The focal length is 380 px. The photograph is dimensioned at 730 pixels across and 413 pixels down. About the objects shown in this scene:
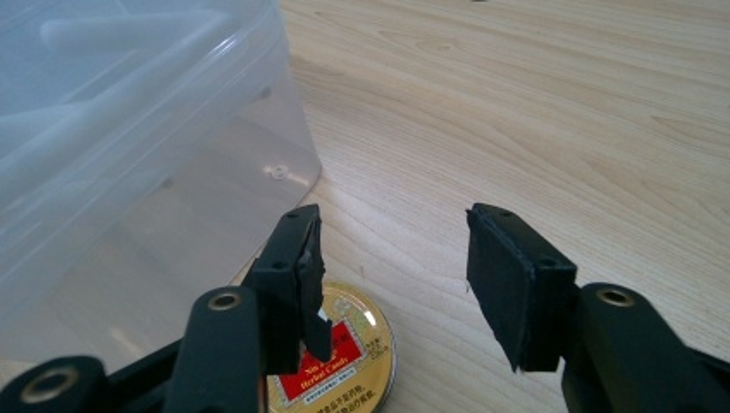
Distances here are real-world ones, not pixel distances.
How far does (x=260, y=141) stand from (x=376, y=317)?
0.107 meters

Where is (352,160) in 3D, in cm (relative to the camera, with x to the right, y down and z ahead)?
(-0.8, -3.1, 25.5)

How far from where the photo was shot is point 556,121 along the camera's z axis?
0.251 metres

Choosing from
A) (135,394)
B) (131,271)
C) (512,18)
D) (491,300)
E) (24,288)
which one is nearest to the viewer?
(135,394)

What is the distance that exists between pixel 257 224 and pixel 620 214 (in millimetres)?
210

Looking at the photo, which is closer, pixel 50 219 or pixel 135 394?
pixel 135 394

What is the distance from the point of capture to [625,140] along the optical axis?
0.235 metres

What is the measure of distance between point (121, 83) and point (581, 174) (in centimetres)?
23.7

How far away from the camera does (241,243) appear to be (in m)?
0.225

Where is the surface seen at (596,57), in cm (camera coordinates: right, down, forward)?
(17.5, -11.2, 27.9)

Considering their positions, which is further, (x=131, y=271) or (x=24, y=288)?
(x=131, y=271)

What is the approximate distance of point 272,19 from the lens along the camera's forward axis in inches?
6.34

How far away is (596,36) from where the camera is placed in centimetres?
29.2

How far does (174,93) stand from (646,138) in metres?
0.266

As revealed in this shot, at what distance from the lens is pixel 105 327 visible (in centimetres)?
20.9

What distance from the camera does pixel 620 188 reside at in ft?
0.714

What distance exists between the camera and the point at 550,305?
0.233 ft
